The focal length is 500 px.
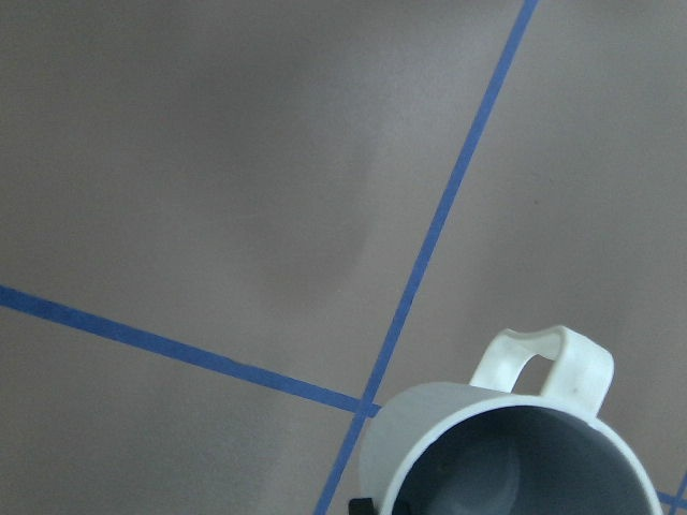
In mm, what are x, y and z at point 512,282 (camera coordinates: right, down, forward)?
(128, 17, 379)

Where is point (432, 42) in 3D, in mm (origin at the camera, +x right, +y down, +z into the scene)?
(57, -141, 322)

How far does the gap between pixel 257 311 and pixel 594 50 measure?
31.5cm

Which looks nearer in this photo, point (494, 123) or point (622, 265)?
point (494, 123)

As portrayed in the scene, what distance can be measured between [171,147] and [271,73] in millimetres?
71

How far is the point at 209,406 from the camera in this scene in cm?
30.2

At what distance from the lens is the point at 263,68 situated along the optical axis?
0.284 m

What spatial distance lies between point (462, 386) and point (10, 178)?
235 mm

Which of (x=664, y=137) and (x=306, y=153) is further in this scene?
(x=664, y=137)

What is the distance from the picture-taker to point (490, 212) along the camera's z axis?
14.21 inches

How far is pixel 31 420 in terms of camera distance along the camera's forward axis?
265 mm

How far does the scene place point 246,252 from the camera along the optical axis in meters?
0.296

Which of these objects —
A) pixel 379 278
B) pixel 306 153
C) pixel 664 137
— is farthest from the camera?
pixel 664 137

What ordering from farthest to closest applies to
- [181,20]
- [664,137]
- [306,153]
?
[664,137]
[306,153]
[181,20]

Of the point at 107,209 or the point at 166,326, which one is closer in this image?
the point at 107,209

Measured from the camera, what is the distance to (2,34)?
0.235m

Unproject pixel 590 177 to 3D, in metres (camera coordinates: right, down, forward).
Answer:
(0.195, -0.065, 0.394)

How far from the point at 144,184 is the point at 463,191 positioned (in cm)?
20.7

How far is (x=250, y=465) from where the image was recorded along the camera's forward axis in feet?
1.041

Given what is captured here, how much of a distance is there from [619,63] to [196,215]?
34.1 centimetres

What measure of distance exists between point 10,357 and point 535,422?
25.4cm

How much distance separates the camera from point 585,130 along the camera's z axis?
38.4 cm

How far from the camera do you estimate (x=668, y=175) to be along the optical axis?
0.428 metres
